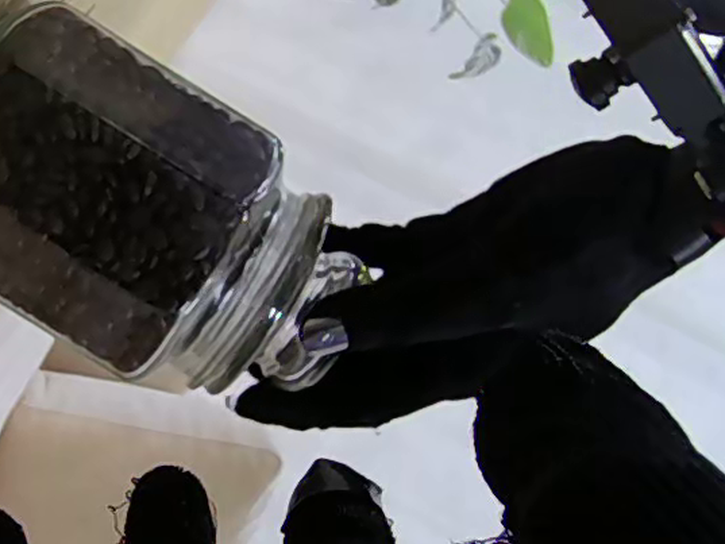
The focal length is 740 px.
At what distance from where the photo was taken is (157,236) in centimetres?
24.7

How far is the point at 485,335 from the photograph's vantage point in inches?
11.50

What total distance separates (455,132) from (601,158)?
24.05 inches

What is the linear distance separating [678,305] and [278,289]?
2.287 feet

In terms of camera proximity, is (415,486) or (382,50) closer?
(415,486)

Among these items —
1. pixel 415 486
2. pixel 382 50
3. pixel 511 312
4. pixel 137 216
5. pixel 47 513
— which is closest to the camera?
pixel 137 216

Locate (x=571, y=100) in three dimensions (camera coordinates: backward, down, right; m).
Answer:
(-1.023, -0.211, 0.244)

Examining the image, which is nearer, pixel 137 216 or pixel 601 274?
pixel 137 216

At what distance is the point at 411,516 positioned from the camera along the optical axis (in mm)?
649

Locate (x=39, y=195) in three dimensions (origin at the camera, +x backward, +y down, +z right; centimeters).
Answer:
(-23.9, -2.7, -11.0)

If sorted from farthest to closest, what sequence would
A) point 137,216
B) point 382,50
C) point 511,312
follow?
point 382,50
point 511,312
point 137,216

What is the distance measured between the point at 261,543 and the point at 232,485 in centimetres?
4.8

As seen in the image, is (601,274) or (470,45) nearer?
(601,274)

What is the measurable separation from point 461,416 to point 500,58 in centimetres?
50.9

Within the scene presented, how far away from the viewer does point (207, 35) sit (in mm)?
816

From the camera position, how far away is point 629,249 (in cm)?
29.1

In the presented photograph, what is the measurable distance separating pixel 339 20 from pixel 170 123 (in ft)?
2.376

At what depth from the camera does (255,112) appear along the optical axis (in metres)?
0.785

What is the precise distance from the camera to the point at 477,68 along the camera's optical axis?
3.240 ft

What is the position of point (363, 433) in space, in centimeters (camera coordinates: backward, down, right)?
(-65.7, 13.9, -0.2)

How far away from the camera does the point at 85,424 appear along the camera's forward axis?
556 mm

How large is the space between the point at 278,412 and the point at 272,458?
0.299 m

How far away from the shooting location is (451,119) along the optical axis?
911 mm
